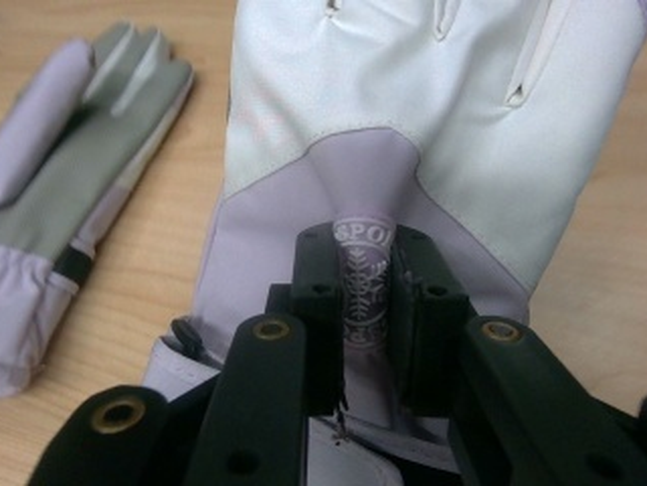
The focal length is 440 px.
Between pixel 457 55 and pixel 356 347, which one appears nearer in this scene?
pixel 356 347

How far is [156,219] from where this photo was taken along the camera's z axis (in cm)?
24.8

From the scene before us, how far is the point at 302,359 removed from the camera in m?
0.064

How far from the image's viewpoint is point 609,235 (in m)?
0.200

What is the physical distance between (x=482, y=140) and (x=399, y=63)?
1.24 inches

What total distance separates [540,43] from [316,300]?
0.344ft

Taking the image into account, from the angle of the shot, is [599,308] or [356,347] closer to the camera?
[356,347]

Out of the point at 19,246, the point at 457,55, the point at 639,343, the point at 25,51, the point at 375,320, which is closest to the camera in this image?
the point at 375,320

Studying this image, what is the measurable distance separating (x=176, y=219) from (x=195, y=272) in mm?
37

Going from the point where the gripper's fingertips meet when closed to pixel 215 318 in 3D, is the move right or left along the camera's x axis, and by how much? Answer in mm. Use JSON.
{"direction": "left", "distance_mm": 41}

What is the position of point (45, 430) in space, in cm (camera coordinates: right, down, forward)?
(-13.1, 8.8, 20.3)

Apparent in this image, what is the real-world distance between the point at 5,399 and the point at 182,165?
0.153 meters

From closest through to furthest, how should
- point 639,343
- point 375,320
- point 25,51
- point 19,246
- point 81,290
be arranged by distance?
point 375,320, point 639,343, point 19,246, point 81,290, point 25,51

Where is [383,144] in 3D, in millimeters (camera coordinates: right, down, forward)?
(14, -23, 103)

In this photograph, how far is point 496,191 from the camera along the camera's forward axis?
0.400 feet

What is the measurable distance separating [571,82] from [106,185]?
22.2 centimetres

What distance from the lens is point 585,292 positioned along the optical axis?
0.191m

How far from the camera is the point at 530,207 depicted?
12.3 centimetres

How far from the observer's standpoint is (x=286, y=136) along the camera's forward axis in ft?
0.386

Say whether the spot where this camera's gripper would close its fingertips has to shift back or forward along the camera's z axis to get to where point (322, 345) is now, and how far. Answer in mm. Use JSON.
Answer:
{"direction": "back", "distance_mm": 34}

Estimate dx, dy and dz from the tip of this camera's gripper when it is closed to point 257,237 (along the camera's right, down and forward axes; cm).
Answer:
(-2.5, -0.8, 1.0)

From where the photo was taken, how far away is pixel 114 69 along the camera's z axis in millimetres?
285

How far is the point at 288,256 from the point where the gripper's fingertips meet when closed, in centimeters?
1.8

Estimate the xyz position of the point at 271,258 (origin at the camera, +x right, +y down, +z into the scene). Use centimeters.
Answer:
(-1.4, 0.4, 12.1)

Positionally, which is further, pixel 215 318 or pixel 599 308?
pixel 599 308

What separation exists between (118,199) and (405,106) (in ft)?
0.625

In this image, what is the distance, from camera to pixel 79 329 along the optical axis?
0.225 meters
